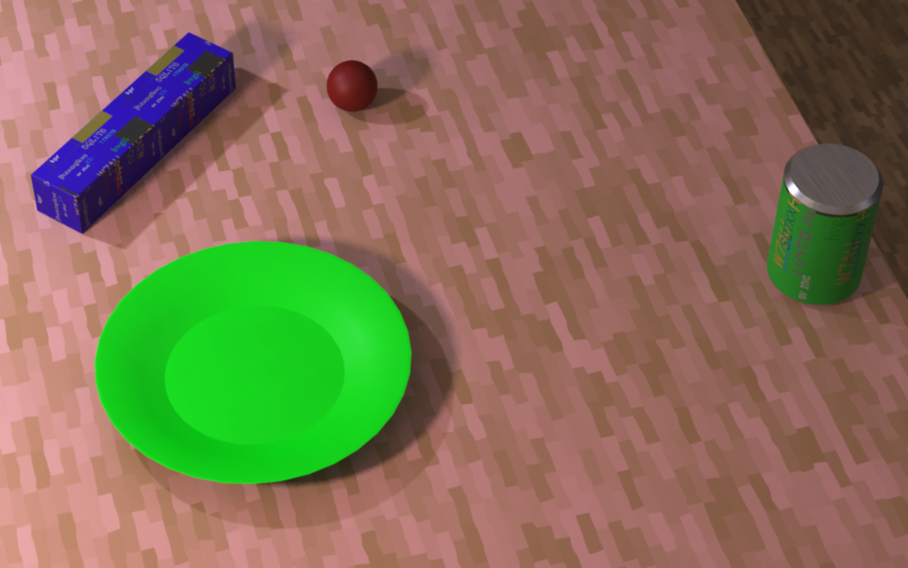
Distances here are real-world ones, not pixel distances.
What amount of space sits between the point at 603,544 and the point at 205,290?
0.37 meters

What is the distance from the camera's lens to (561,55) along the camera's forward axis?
1.84m

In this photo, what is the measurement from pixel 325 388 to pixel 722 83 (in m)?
0.47

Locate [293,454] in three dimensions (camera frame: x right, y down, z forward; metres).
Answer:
(-0.115, 0.122, 1.533)

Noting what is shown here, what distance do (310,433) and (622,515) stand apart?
234mm

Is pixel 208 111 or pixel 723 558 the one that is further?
pixel 208 111

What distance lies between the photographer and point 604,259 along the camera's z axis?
66.19 inches

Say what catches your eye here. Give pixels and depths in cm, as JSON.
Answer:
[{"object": "ball", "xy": [352, 86], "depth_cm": 175.7}, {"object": "box", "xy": [133, 133], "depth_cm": 170.7}]

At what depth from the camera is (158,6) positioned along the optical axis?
1874 mm

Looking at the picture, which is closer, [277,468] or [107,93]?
[277,468]

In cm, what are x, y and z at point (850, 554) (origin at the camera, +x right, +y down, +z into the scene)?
(27.8, 19.0, 149.8)

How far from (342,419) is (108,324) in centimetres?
19.4

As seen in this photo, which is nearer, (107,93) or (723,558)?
(723,558)

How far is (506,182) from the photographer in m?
1.74

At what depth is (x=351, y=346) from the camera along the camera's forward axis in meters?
1.61

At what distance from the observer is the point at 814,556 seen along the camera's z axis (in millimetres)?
1496

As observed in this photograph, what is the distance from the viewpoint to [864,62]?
313.3 cm

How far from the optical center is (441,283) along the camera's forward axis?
1661 mm
